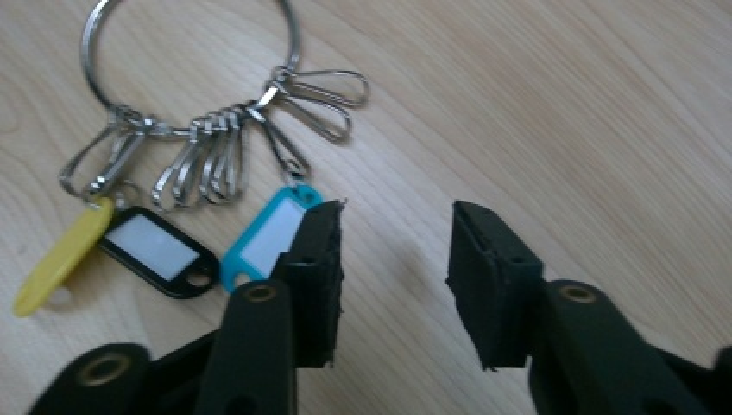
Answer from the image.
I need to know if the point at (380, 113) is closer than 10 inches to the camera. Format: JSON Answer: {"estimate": true}
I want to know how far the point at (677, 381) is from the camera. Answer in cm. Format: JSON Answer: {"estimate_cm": 4.9}
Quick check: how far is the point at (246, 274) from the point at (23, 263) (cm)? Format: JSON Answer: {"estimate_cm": 8.0}
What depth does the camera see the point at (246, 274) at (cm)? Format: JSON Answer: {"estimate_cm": 13.6}
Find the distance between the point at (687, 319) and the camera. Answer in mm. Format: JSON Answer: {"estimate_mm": 141}
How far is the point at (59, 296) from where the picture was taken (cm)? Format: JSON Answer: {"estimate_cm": 13.3}
